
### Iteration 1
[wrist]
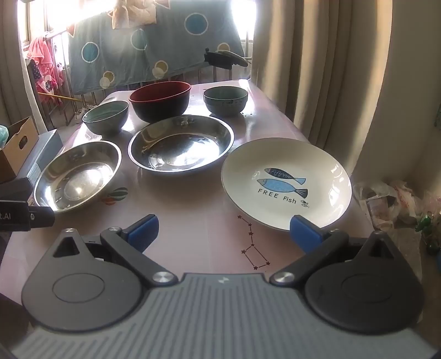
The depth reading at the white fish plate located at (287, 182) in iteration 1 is 31 centimeters.
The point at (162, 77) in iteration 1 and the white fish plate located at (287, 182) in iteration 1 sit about 192 centimeters from each other.

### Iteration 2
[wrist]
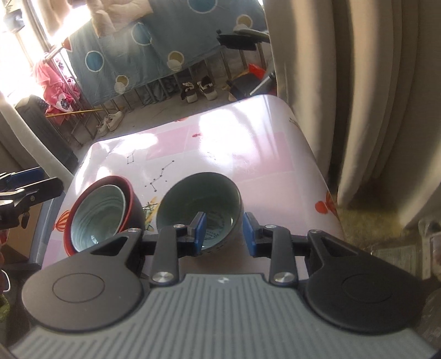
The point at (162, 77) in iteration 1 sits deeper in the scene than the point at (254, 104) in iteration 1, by 123 centimeters.
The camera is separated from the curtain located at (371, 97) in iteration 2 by 40 centimeters.
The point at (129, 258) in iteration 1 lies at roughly 6 centimeters from the camera.
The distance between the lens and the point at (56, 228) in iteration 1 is 23 centimeters.
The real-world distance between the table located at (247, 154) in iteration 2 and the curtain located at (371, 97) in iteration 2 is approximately 37 centimeters.
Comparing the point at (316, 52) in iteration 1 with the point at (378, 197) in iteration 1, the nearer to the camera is the point at (316, 52) in iteration 1.
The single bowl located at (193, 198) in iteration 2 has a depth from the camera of 27 centimeters.
